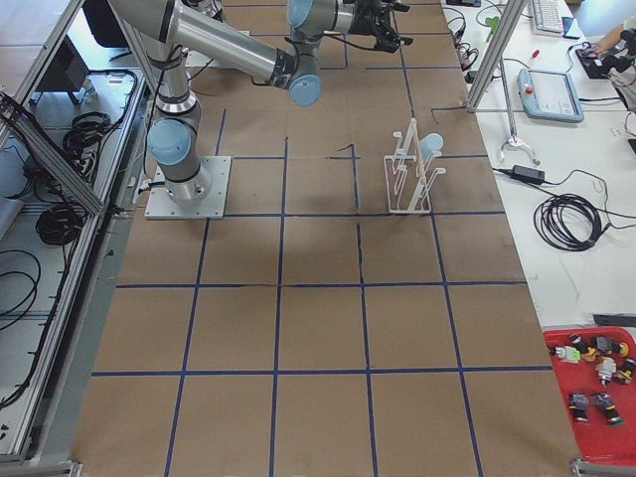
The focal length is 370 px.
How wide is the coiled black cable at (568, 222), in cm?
20.3
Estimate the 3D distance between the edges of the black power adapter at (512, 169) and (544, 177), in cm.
11.4
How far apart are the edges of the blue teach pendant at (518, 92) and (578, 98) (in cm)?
23.3
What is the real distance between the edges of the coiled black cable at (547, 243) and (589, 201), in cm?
23.3
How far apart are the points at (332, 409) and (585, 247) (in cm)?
96.1
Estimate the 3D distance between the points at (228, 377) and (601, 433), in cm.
96.1
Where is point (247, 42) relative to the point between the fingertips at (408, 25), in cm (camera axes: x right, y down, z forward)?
-39.0, 13.5, -17.5
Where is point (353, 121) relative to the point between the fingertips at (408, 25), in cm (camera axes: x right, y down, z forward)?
-10.5, 12.6, 41.9
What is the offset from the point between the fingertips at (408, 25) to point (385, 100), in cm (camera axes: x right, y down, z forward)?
2.6, 2.6, 47.9
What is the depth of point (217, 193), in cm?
121.2
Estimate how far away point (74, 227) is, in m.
1.896
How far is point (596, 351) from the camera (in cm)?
100.2
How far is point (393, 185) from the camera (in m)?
1.230
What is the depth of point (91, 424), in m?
0.887
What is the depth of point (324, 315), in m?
1.021
